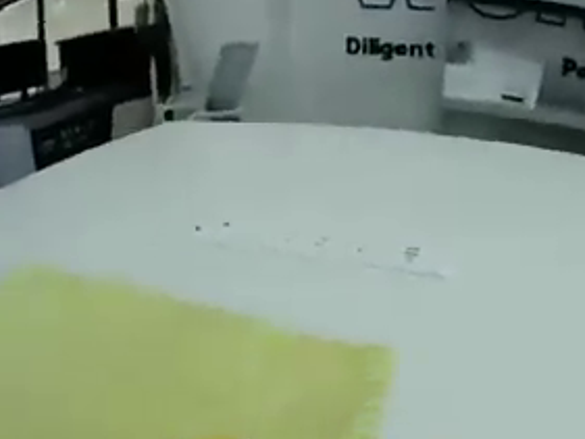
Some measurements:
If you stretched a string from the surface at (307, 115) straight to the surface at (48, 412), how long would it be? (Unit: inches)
Straight line: 101.3 in.

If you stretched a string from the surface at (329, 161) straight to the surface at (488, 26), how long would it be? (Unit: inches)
Straight line: 78.8 in.

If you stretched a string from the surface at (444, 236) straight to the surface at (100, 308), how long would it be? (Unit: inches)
Straight line: 13.5 in.

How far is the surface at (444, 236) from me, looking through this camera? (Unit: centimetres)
45.1 cm.

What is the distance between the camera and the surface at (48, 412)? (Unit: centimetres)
That's 22.4 cm.

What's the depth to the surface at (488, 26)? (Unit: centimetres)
Somewhere near 211.8 cm.

